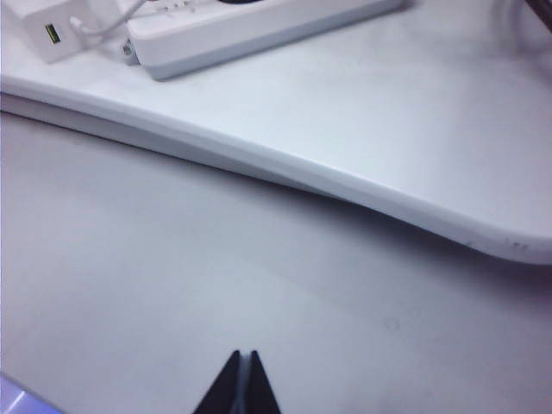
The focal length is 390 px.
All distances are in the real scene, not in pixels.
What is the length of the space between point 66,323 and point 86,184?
0.324 ft

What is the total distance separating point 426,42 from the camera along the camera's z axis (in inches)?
9.63

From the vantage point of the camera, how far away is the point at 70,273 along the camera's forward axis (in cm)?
21.0

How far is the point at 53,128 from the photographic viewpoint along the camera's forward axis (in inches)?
11.75

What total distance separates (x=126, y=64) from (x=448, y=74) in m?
0.198

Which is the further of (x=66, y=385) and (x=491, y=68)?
(x=491, y=68)

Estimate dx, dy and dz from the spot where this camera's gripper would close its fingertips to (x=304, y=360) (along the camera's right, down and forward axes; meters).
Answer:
(0.019, 0.031, 0.078)

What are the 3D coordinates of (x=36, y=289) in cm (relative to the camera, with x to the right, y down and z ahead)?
(-12.7, 4.4, 20.5)

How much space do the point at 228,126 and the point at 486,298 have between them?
0.153m

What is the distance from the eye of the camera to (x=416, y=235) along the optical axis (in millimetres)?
212

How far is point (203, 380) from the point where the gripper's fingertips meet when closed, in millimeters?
88

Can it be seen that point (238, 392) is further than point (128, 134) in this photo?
No

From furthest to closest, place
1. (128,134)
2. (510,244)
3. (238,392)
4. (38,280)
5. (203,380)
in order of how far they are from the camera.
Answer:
(128,134), (38,280), (203,380), (510,244), (238,392)

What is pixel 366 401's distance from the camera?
6.36 inches

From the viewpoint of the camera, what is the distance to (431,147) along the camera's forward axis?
7.08 inches

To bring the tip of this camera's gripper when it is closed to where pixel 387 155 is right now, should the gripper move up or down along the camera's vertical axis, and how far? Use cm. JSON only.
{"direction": "up", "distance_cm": 6.0}

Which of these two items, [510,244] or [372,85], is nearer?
[510,244]

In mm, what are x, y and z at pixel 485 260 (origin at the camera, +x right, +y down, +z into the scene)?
(104, 28, 200)

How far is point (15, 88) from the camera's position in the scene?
0.256m

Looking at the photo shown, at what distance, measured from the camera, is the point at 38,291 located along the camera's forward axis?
204 mm

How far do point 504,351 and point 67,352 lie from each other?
195 mm

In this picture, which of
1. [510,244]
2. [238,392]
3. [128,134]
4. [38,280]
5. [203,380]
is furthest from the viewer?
[128,134]

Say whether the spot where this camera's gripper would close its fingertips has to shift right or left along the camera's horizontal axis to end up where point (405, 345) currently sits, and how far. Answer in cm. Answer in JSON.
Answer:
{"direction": "right", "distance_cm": 6.4}

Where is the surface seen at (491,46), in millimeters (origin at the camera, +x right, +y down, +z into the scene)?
(126, -96, 236)

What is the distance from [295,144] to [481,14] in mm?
180

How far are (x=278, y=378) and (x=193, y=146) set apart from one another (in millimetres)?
123

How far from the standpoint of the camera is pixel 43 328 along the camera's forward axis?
0.190m
